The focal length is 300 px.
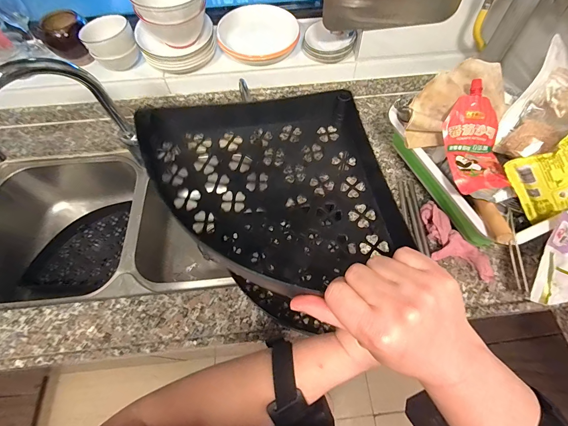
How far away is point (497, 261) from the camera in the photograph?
590 millimetres

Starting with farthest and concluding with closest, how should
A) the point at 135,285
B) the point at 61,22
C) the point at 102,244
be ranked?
the point at 102,244, the point at 61,22, the point at 135,285

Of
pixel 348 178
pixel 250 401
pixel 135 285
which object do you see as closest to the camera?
pixel 250 401

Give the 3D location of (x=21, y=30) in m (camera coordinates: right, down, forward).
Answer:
(-0.662, -0.461, 0.754)

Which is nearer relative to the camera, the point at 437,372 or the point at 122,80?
the point at 437,372

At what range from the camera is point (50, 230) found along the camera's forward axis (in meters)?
0.905

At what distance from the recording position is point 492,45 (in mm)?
641

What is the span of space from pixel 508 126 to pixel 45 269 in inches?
45.51

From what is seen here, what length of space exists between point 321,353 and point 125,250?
531mm

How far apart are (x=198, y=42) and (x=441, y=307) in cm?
78.8

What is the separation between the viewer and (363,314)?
199 millimetres

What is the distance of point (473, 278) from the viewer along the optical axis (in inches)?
22.88

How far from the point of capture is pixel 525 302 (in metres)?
0.551

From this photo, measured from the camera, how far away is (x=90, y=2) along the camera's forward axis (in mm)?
898

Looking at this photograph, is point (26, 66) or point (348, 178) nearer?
point (348, 178)

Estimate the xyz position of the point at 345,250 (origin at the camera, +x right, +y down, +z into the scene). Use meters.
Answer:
(0.062, 0.038, 0.301)

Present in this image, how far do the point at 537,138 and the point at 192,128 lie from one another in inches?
22.67

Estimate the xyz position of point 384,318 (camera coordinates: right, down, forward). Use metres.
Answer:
(0.065, 0.067, 0.193)

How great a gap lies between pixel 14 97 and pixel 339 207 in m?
0.910

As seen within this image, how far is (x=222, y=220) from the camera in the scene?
0.322 metres

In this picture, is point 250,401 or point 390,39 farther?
point 390,39

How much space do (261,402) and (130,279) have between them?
0.462 metres

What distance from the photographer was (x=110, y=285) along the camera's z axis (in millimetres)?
634
